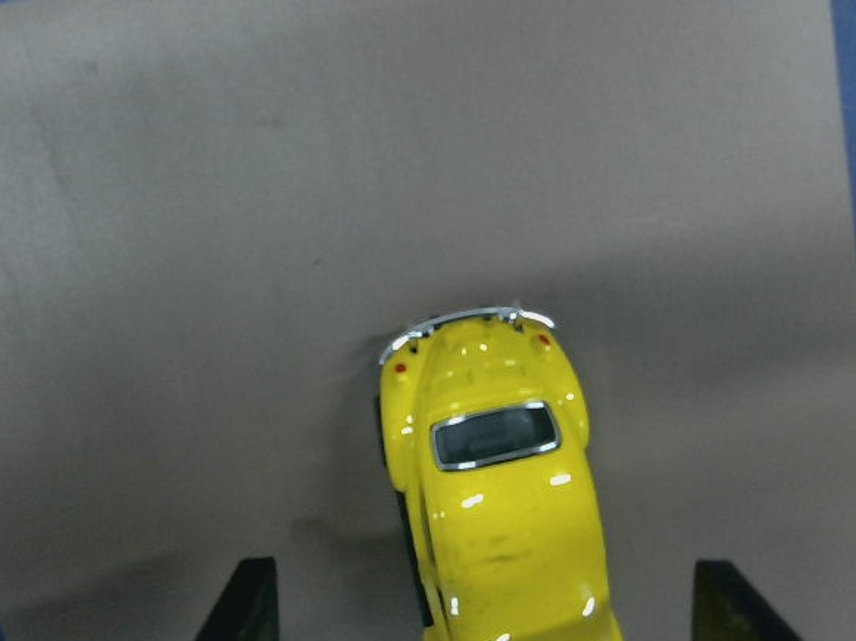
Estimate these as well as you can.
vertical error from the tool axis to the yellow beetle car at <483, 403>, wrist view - 4 cm up
